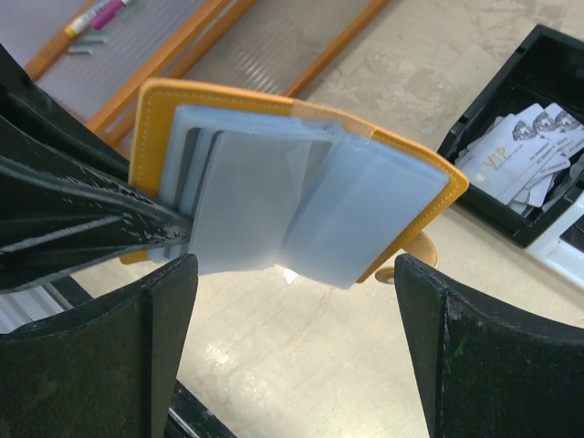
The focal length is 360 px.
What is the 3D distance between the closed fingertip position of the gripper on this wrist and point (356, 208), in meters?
0.048

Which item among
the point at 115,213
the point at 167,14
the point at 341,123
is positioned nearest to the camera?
the point at 115,213

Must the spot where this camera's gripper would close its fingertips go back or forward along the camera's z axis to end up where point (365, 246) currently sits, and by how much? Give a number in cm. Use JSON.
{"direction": "forward", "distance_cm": 4.3}

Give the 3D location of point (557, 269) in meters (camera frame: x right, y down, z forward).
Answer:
(0.242, 0.043, 0.330)

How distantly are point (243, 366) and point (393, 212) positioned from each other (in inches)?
12.03

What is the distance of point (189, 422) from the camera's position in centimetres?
41.0

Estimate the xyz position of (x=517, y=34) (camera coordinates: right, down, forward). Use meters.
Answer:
(0.267, -0.230, 0.429)

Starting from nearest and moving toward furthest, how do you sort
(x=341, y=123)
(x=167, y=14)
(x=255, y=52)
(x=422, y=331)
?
(x=422, y=331), (x=341, y=123), (x=167, y=14), (x=255, y=52)

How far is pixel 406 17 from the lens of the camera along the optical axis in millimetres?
472

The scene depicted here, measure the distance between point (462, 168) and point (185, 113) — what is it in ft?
1.093

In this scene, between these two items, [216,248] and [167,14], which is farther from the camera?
[167,14]

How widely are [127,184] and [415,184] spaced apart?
128 millimetres

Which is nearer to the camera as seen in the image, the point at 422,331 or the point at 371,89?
the point at 422,331

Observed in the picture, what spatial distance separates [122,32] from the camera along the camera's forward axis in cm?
38.2

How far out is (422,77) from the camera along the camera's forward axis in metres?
0.445

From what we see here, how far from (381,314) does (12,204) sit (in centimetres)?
34.2

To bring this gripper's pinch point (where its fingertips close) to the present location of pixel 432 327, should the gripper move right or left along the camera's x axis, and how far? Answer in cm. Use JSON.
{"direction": "right", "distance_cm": 4.2}

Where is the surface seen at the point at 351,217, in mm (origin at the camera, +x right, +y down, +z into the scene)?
(27, -3, 182)

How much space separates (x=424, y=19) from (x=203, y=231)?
0.452 metres

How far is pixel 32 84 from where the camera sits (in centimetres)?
12.0

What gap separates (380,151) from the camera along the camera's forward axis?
0.165 metres

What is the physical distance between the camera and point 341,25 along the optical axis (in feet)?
1.619

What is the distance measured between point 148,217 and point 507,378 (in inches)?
5.22

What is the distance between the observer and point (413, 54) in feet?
1.495

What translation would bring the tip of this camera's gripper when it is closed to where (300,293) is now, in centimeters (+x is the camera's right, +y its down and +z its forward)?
(0.4, 6.4, 26.4)

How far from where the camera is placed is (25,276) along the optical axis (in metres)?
0.135

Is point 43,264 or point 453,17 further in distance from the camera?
point 453,17
